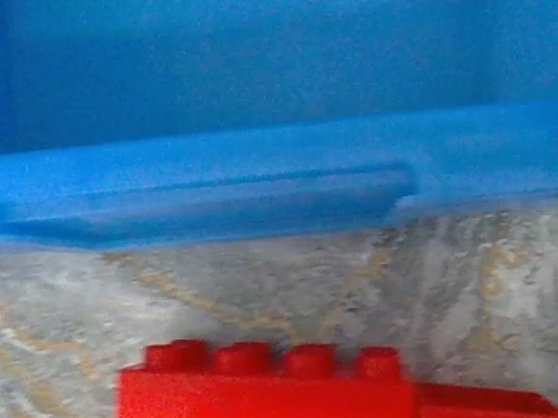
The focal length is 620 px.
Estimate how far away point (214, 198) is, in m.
0.107
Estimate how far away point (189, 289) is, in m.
0.162
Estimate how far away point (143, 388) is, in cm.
13.1
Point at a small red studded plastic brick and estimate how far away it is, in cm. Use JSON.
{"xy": [236, 406], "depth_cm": 12.9}
